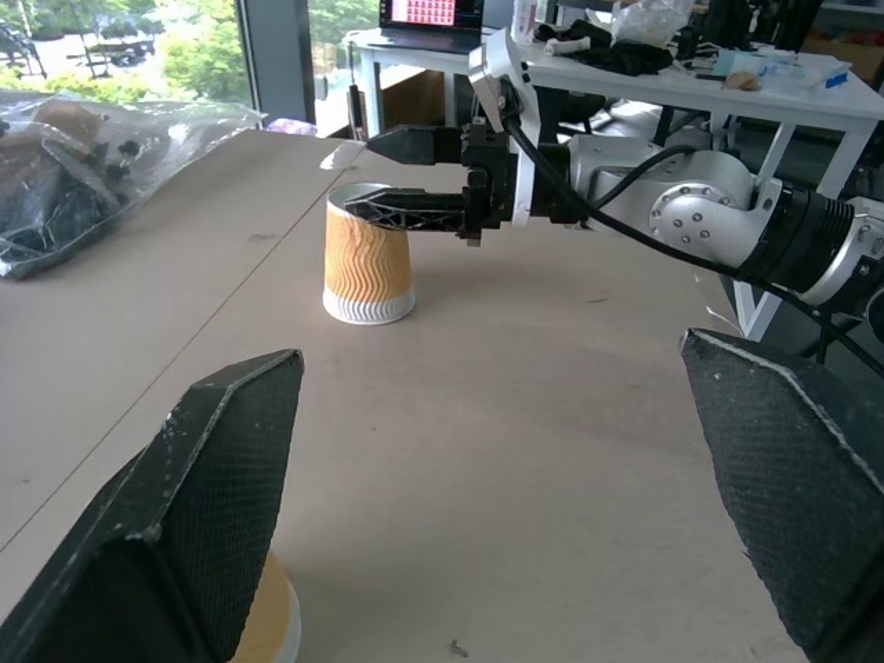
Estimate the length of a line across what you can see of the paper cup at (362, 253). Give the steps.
Real size ≈ 5.6 cm
Endpoints: (326, 253), (408, 253)
Size in the image = 408 − 326 = 82 px
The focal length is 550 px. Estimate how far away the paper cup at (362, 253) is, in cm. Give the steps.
Depth = focal length × real size ÷ size in the image = 550 × 5.6 ÷ 82 = 37.6 cm
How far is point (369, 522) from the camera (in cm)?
27.1
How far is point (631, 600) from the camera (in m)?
0.25
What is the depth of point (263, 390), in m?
0.08
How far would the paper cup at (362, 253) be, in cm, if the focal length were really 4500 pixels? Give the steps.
Depth = focal length × real size ÷ size in the image = 4500 × 5.6 ÷ 82 = 307.3 cm
